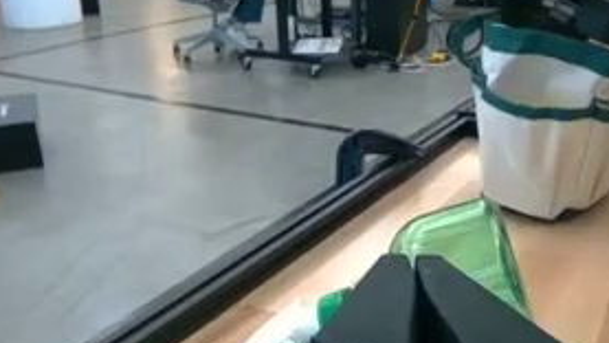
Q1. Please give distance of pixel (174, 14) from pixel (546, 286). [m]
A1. Roughly 6.25 meters in a straight line.

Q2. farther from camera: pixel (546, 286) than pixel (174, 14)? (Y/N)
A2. N

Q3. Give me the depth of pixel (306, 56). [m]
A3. Depth: 4.50 meters.

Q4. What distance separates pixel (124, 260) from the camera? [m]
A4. It's roughly 2.43 meters from the lens.

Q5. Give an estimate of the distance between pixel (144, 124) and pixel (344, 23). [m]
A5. Estimated: 1.79 meters.

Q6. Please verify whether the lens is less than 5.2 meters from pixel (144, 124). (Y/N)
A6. Y

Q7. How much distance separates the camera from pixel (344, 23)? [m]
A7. 4.96 meters, roughly.

